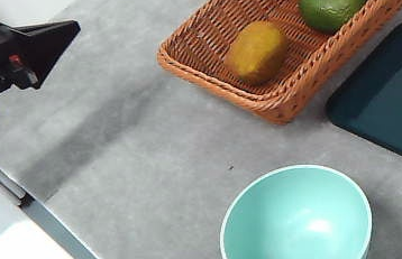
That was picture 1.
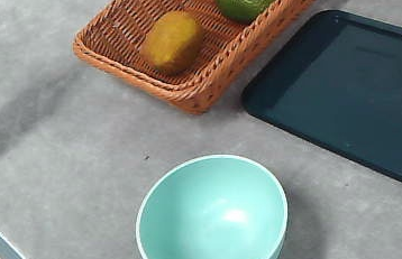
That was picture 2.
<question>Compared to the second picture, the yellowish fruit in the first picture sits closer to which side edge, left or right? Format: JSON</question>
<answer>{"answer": "right"}</answer>
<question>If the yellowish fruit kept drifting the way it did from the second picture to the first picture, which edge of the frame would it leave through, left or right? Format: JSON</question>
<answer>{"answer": "right"}</answer>
